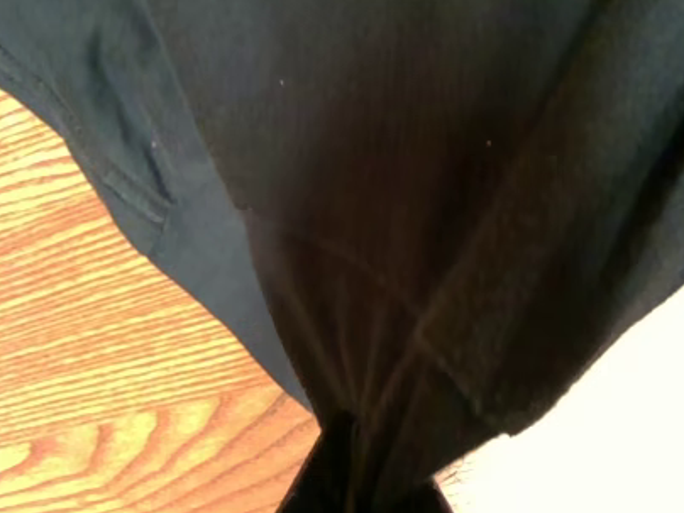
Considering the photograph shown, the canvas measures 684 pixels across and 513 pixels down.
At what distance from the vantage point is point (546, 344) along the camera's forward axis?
17.8 cm

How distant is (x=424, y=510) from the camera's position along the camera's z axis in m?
0.06

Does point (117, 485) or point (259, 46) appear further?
point (117, 485)

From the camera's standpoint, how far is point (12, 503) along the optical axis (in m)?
0.27

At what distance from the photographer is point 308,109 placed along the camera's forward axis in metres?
0.18

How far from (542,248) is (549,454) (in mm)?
88

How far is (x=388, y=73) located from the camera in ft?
0.56

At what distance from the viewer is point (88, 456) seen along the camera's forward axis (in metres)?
0.25

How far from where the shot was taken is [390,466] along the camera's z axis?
0.07 m

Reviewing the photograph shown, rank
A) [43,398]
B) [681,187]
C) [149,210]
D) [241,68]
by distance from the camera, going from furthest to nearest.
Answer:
[43,398], [149,210], [241,68], [681,187]

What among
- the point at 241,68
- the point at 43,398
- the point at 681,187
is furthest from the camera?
the point at 43,398

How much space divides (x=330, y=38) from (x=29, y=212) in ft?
0.43

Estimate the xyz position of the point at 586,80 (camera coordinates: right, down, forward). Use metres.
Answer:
(0.072, -0.052, 0.157)

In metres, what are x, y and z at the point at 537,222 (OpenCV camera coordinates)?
(0.062, -0.011, 0.170)

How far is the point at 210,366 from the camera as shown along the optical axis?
0.22 metres

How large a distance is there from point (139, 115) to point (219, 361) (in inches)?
3.80

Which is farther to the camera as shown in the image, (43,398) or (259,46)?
(43,398)

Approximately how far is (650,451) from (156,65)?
22.3cm

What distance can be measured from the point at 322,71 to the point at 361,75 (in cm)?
1.3

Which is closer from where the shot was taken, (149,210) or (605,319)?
(605,319)

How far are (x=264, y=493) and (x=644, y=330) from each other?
0.17 metres

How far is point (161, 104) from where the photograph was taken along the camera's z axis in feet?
0.62

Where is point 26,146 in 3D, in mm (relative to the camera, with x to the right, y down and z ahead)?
(-113, -40, 202)
